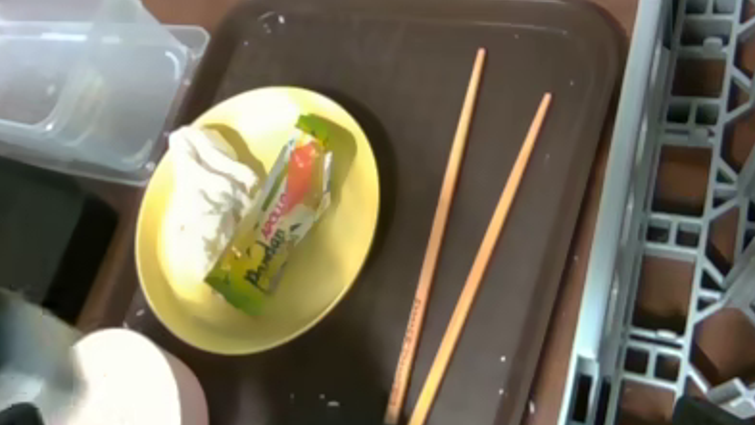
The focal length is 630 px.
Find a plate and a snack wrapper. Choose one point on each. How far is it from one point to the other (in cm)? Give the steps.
Plate: pixel (254, 118), depth ~ 44.7 cm
Snack wrapper: pixel (292, 200), depth ~ 41.1 cm
Offset in the image plane ~ 6.8 cm
Depth offset = 44.7 - 41.1 = 3.6 cm
Straight-line distance = sqrt(offset in the image plane**2 + depth offset**2) = sqrt(6.8**2 + 3.6**2) = 7.7 cm
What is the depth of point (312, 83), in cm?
44.6
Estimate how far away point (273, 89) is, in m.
0.434
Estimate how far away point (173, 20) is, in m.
0.531
